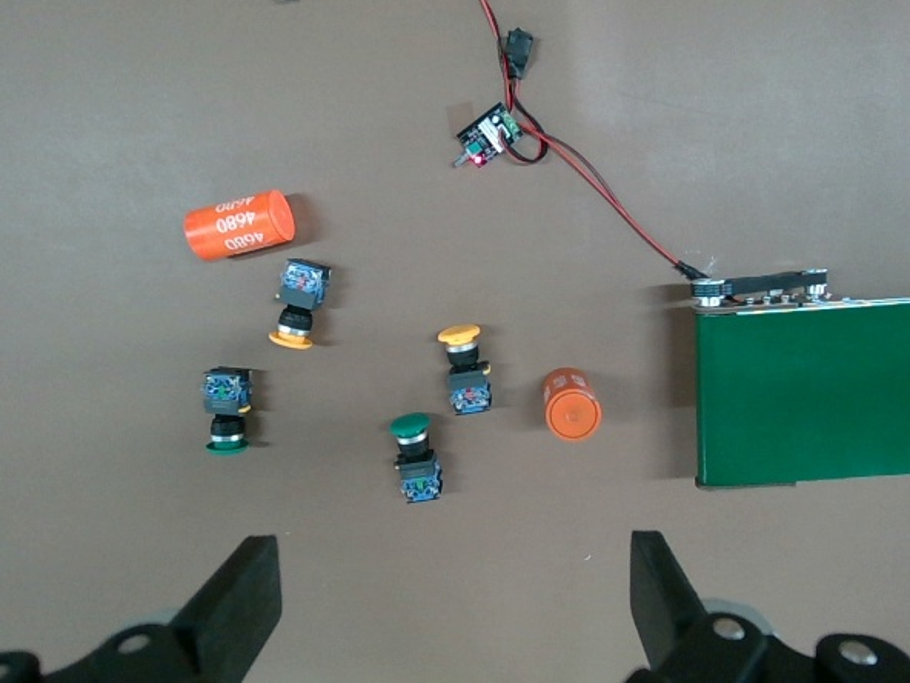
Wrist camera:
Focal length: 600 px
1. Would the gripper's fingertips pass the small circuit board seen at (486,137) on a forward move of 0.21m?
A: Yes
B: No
B
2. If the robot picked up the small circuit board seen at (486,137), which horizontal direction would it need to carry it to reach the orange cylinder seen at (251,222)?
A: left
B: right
A
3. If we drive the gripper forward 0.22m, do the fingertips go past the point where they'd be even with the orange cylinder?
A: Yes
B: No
B
